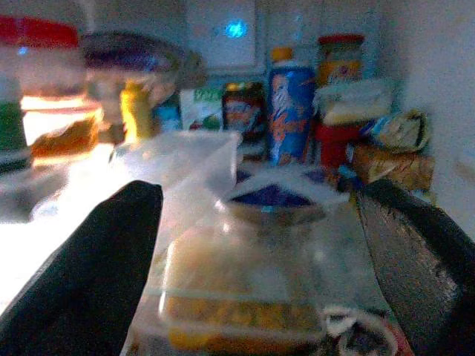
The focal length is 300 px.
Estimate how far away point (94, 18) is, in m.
0.450
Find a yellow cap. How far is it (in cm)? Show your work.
Pixel: (280, 53)
Edges: (272, 54), (292, 54)
Apparent span = 292 − 272 = 20 px
True span ≈ 2.8 cm
Depth = focal length × true span ÷ apparent span = 300 × 2.8 ÷ 20 = 42.0 cm
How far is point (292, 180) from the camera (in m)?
0.315
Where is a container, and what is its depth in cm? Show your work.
Pixel: (340, 50)
Edges: (320, 59), (360, 60)
Apparent span = √((360 − 320)² + (60 − 59)²) = 40 px
True span ≈ 5.3 cm
Depth = focal length × true span ÷ apparent span = 300 × 5.3 ÷ 40 = 39.8 cm
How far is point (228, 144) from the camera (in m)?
0.276
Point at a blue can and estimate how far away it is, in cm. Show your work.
Pixel: (291, 83)
Edges: (269, 115), (312, 116)
Apparent span = √((312 − 269)² + (116 − 115)²) = 43 px
True span ≈ 5.7 cm
Depth = focal length × true span ÷ apparent span = 300 × 5.7 ÷ 43 = 39.8 cm
